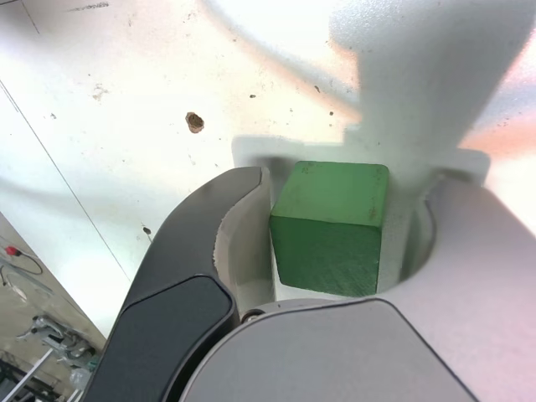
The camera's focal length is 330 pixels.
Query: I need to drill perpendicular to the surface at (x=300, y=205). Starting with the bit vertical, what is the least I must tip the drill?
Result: 87°
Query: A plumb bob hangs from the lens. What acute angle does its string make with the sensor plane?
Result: 47°
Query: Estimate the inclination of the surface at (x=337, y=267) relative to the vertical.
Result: 87°
